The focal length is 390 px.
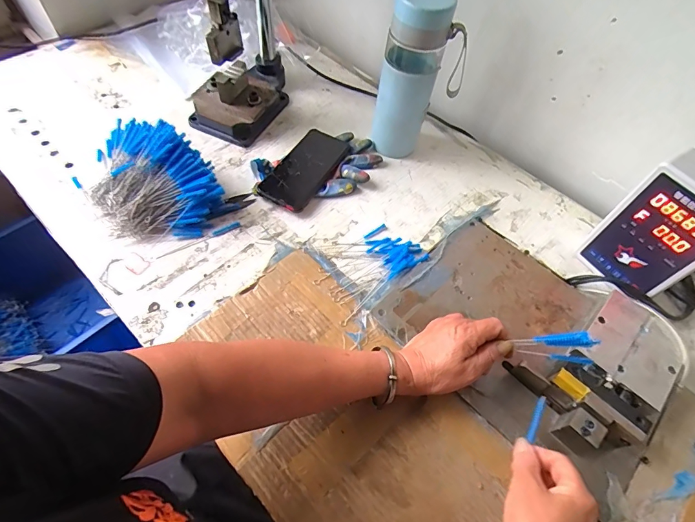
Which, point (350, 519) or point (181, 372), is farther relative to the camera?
point (350, 519)

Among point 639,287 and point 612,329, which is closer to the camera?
point 612,329

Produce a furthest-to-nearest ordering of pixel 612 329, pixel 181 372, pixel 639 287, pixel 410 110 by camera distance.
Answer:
pixel 410 110
pixel 639 287
pixel 612 329
pixel 181 372

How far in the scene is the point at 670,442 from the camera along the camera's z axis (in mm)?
428

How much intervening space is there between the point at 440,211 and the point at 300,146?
24.1 centimetres

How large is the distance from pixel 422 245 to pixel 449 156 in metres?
0.20

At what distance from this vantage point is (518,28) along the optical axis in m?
0.58

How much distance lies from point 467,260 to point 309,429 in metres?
0.29

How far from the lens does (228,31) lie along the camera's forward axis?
0.54 m

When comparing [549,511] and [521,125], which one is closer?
[549,511]

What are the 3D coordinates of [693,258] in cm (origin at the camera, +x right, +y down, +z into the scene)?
(38.1, -0.3, 43.2)

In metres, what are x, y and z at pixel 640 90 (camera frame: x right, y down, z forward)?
(0.391, -0.227, 0.523)

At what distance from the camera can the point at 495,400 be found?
0.44 m

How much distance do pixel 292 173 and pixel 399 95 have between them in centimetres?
19.0

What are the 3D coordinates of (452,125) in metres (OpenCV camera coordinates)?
(0.192, -0.248, 0.716)

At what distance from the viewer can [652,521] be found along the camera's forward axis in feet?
1.26

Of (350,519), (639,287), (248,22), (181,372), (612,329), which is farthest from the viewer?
(248,22)

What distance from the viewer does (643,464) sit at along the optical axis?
1.354ft

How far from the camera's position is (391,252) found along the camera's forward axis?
0.53 metres

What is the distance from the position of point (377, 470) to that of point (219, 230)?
1.163 feet

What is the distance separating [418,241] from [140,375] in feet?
1.30

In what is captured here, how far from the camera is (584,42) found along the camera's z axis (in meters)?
0.53

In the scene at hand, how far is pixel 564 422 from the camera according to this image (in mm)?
402
